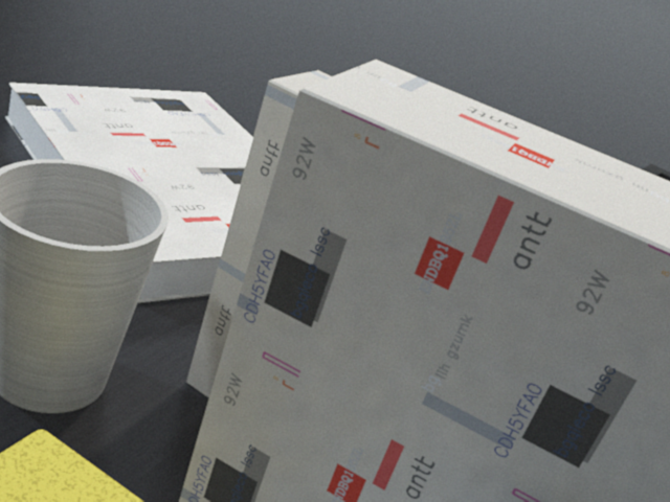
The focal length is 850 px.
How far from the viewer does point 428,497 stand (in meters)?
0.27

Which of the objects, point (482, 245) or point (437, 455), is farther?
point (437, 455)

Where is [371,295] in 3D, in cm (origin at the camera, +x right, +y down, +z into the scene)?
(1.1, 1.3, 25.1)

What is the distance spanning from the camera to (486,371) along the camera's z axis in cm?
24.4

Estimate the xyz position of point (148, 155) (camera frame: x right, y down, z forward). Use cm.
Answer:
(-12.6, -6.5, 57.2)

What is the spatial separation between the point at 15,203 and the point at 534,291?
0.797ft

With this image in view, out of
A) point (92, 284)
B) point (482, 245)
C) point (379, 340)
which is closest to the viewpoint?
point (482, 245)

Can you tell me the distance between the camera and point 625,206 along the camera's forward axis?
231 mm

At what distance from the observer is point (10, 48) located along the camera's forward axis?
740 mm

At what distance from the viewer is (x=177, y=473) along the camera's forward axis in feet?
1.21

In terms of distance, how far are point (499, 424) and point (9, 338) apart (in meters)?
0.21

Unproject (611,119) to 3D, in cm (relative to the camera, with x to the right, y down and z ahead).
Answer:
(36.6, -17.4, 114.6)

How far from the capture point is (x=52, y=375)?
363 mm

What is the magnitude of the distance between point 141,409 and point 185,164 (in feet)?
0.73

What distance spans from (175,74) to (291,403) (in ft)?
1.93

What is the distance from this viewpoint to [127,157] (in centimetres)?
56.0

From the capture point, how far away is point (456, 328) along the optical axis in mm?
243

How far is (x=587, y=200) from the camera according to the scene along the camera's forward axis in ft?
0.74

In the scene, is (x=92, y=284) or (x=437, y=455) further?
(x=92, y=284)

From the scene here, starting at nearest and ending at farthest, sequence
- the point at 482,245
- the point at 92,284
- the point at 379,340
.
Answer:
1. the point at 482,245
2. the point at 379,340
3. the point at 92,284

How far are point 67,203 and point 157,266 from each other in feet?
0.28

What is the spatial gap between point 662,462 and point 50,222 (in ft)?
0.92
